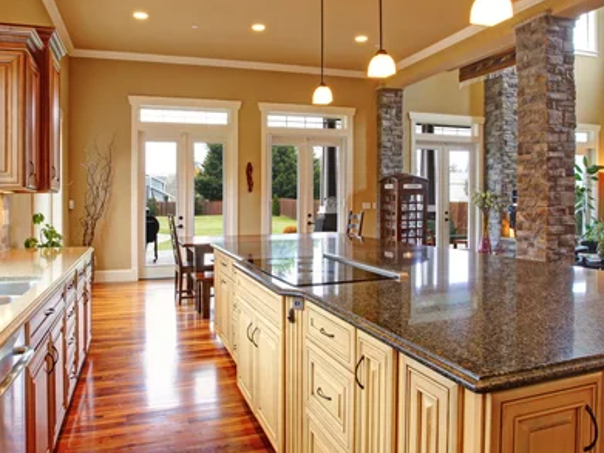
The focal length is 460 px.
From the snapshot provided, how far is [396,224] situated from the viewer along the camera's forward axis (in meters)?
7.30

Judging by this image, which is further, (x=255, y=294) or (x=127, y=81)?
(x=127, y=81)

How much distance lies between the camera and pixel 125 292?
5926 mm

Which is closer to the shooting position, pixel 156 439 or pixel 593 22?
pixel 156 439

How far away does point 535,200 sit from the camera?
4.78m

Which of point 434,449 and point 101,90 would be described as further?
point 101,90

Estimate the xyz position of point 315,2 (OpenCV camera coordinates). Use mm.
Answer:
(148, -2450, 4942)

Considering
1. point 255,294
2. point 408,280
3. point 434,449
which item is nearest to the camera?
point 434,449

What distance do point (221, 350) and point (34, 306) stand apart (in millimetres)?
2279

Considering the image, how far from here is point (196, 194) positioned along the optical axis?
6.99 metres

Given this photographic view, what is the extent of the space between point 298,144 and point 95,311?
401 cm

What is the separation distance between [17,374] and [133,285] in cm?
524

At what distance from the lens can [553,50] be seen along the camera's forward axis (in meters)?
4.67

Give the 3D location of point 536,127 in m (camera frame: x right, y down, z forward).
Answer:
(2.34, -1.00, 4.73)

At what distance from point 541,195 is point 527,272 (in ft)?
8.87

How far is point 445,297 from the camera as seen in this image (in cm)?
182

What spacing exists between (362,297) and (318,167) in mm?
6006

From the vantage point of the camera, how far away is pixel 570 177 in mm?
4737

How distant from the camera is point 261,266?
259cm

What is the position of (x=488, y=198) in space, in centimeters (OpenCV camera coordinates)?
(332, -51, 848)

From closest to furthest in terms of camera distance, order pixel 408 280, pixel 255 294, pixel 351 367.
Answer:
1. pixel 351 367
2. pixel 408 280
3. pixel 255 294

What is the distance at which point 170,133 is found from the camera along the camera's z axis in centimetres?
676

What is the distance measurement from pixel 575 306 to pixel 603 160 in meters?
10.2
